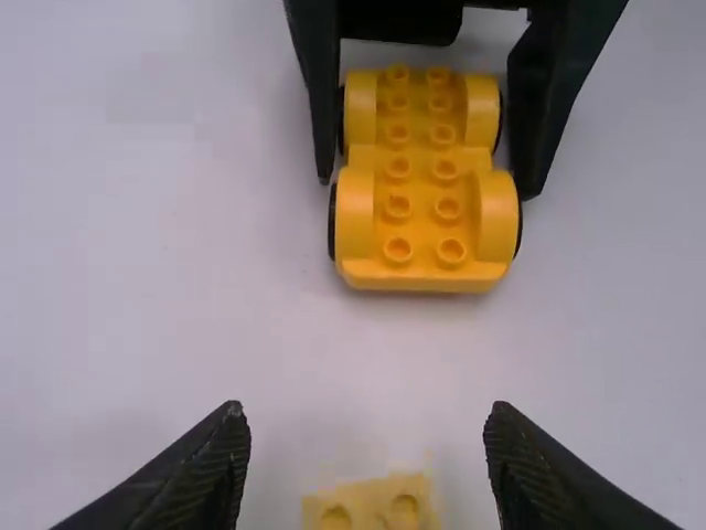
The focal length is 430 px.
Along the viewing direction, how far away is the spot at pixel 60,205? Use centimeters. The range from the camera to the spot at pixel 60,205 is 16.6cm.
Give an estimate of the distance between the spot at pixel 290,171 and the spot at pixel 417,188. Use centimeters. Going straight from the spot at pixel 290,171 to the spot at pixel 417,188 covers 6.0cm.
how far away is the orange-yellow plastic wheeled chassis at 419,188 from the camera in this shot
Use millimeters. The camera sees the orange-yellow plastic wheeled chassis at 419,188 at a depth of 140mm.
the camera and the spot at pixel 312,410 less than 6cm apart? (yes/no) no
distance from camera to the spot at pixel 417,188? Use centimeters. From the lens, the spot at pixel 417,188 is about 14.0cm away.
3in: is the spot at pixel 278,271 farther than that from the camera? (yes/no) yes
